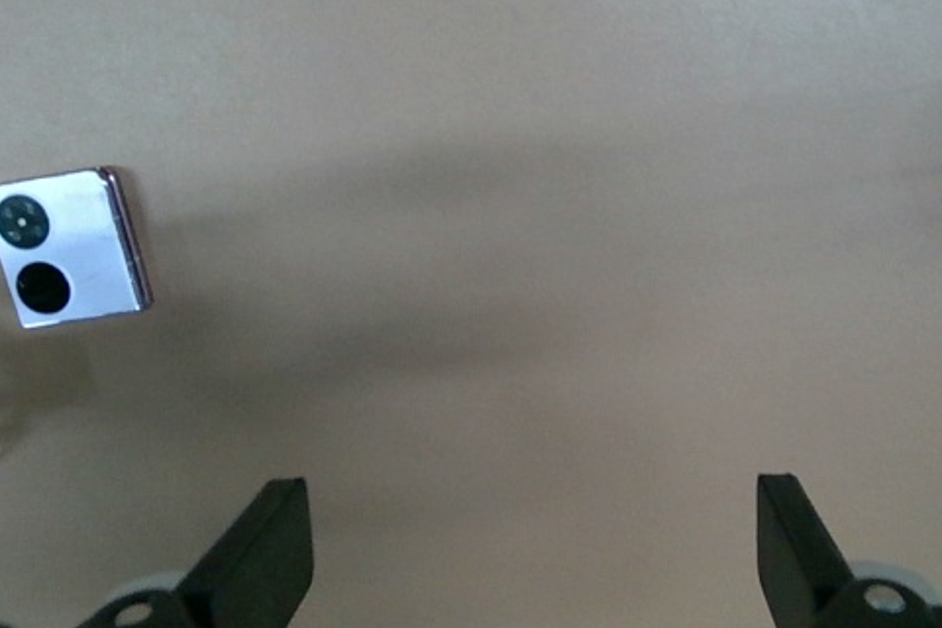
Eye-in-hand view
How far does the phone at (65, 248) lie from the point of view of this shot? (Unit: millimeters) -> 433
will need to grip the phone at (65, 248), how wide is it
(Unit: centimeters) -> 7.8
